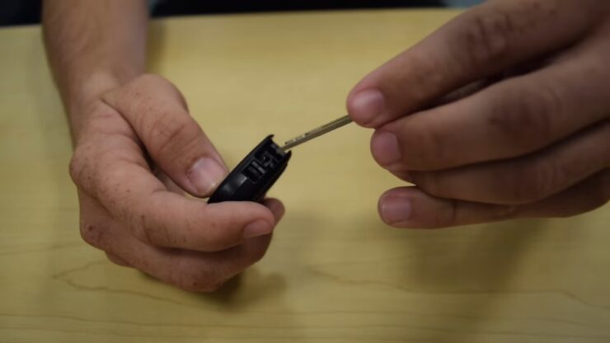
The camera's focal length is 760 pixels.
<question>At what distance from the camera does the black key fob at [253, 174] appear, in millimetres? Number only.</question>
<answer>321</answer>
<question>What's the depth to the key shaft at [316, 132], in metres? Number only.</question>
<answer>0.316</answer>
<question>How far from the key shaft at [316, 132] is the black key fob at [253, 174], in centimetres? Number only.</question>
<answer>3.2</answer>
